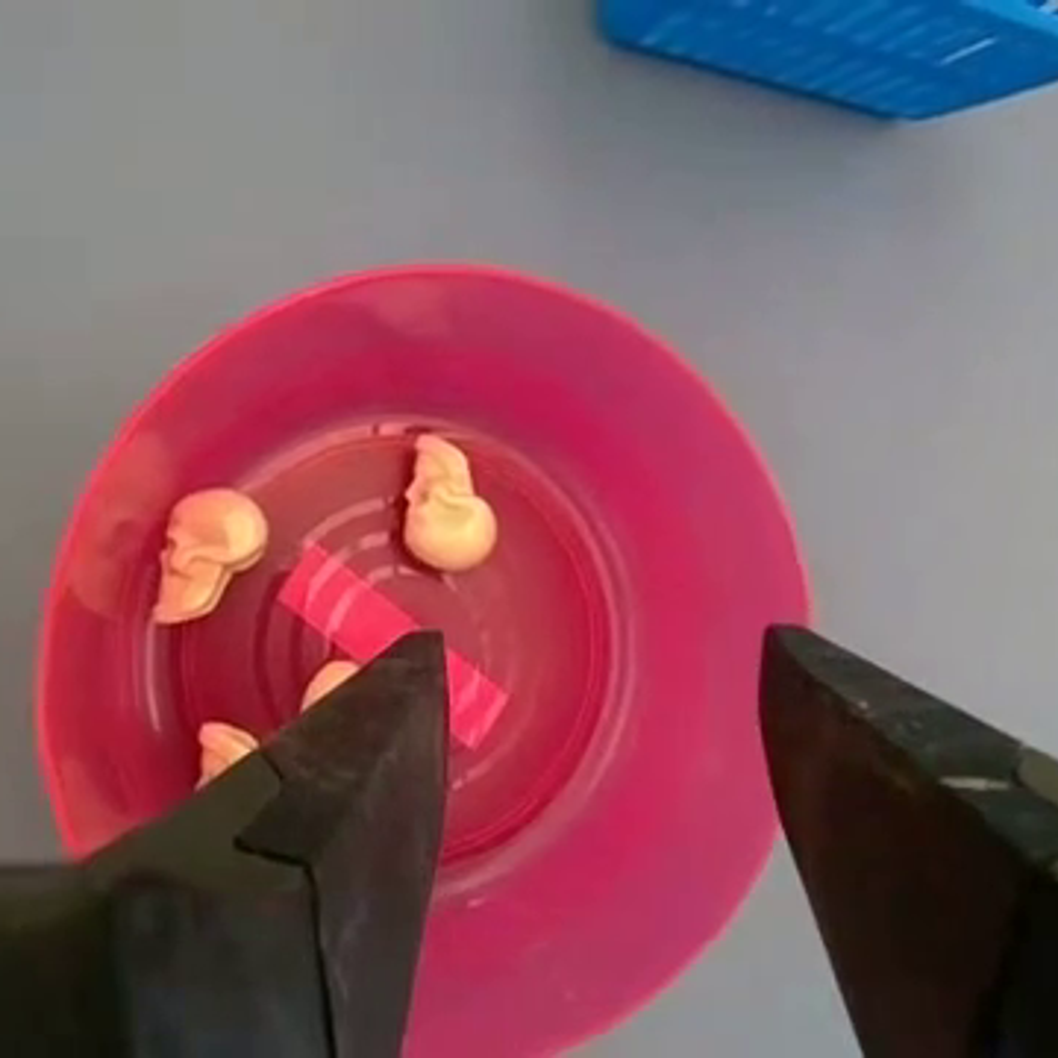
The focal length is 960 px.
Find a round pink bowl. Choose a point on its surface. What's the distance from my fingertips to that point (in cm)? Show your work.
Where the fingertips would meet: at (610, 692), depth ≈ 10.9 cm
Round pink bowl: at (545, 442), depth ≈ 18.2 cm
Ahead = object depth − fingertip depth = 18.2 − 10.9 = 7.3 cm
Right of the fingertips ≈ -0.5 cm
Down from the fingertips ≈ -3.5 cm
Distance = √(ahead² + right² + down²) = √(7.3² + (-0.5)² + (-3.5)²) = 8.1 cm
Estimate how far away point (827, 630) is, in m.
0.215
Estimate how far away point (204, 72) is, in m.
0.176
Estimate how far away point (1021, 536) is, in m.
0.238
